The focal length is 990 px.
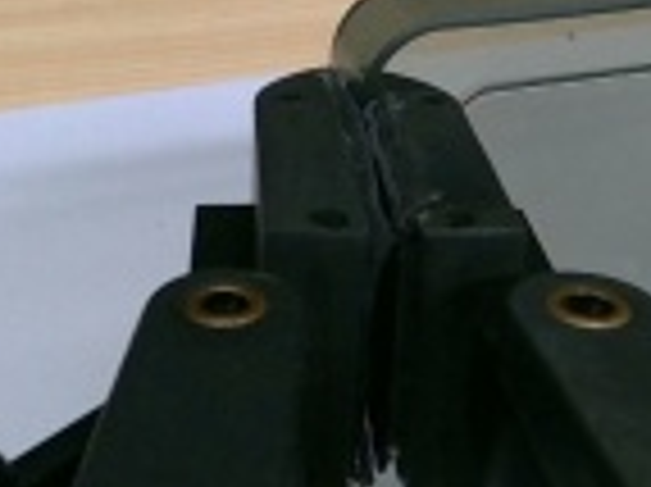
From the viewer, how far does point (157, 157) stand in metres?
0.26

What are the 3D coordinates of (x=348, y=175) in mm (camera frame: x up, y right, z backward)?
(6, 2, -91)

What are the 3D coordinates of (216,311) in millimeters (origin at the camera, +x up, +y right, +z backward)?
(-5, -8, -76)

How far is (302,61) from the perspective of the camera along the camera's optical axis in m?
0.30

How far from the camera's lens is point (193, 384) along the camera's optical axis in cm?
6.7

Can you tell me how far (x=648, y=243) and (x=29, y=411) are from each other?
13.7 centimetres

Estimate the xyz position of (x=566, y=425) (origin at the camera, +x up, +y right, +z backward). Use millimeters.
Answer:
(-12, 16, -67)

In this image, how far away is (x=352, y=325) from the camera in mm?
85

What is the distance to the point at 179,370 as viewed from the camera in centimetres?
6.9

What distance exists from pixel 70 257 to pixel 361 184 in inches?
6.36

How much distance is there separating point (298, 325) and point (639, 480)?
0.084 ft

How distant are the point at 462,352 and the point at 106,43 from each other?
231 millimetres

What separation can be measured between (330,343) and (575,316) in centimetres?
2.1

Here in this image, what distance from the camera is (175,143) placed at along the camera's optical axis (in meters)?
0.26

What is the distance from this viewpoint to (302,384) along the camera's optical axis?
0.07 metres

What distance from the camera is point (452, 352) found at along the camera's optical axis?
86mm

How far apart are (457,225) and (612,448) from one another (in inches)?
1.10

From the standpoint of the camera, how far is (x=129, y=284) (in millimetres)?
239
